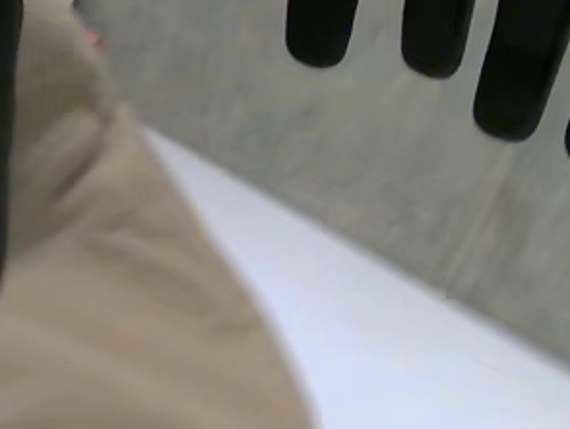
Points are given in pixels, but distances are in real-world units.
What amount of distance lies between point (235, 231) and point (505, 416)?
0.951 ft

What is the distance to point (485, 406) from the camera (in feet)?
1.78

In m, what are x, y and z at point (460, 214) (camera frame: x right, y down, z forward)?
(0.166, 0.001, 0.720)

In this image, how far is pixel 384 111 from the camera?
29.74 inches

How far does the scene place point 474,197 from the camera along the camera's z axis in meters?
0.71

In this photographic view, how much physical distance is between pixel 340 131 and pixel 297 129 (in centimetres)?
5.2

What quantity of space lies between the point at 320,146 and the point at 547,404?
35.1 centimetres

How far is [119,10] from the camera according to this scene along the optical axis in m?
0.94

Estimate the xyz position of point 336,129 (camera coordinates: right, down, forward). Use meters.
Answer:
(0.053, -0.086, 0.787)

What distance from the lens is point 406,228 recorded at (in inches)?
29.64

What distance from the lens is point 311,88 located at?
31.48 inches

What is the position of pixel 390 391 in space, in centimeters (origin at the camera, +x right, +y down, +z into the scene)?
(7.2, 12.1, 51.5)

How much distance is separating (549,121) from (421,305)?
0.20 m

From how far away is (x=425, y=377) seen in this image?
1.812 feet

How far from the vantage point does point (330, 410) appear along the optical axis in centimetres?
46.7

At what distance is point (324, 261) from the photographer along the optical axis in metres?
0.71
